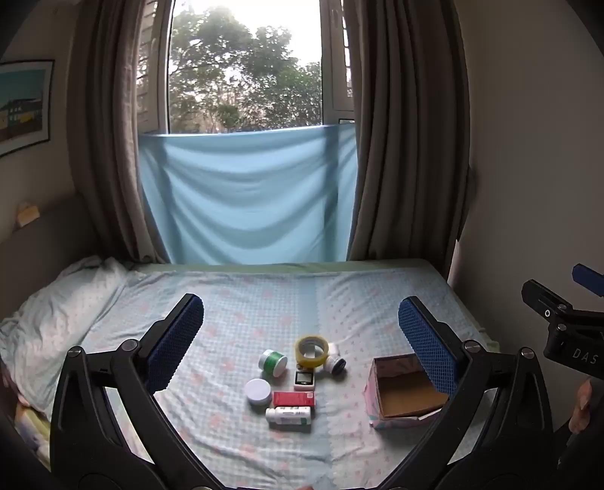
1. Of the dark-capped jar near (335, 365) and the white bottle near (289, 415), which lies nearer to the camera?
The white bottle, it seems.
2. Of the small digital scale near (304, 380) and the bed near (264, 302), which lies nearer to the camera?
The small digital scale, it seems.
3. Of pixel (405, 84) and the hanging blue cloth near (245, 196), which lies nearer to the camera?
Pixel (405, 84), it seems.
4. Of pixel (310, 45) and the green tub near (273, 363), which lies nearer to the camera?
The green tub near (273, 363), it seems.
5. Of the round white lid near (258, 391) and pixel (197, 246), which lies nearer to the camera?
The round white lid near (258, 391), it seems.
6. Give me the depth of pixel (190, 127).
Roughly 106.1cm from the viewpoint.
